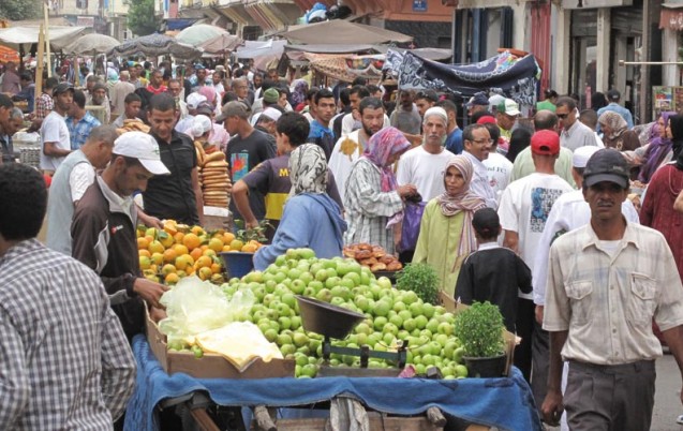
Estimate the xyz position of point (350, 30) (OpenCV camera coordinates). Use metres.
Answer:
(0.18, -3.84, 28.77)

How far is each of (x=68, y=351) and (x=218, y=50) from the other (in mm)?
40449

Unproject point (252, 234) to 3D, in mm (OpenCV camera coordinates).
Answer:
(-601, 127, 9359)

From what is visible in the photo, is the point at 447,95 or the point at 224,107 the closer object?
the point at 224,107

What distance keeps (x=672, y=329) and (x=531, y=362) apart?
319 cm

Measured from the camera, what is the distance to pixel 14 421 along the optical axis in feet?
13.0

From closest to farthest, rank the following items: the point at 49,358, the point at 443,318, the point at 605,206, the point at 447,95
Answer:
the point at 49,358
the point at 605,206
the point at 443,318
the point at 447,95

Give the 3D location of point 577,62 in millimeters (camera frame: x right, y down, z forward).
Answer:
(4605, -2983, 27031)

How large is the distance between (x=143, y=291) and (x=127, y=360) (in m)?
2.28

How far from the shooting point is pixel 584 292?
234 inches

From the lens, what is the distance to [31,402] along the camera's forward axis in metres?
4.05

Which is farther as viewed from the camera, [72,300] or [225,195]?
[225,195]

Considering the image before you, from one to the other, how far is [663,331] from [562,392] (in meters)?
0.85

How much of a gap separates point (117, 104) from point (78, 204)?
941 inches

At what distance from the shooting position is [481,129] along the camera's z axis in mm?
10688

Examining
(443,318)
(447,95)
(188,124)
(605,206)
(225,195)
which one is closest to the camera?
(605,206)

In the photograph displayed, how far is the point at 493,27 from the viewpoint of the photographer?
106ft

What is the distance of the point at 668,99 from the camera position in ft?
59.1

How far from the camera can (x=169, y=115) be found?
406 inches

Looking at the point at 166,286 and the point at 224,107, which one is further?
the point at 224,107

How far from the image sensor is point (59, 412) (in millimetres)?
4094

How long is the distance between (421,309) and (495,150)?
20.6 feet

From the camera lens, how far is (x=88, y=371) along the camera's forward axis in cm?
420
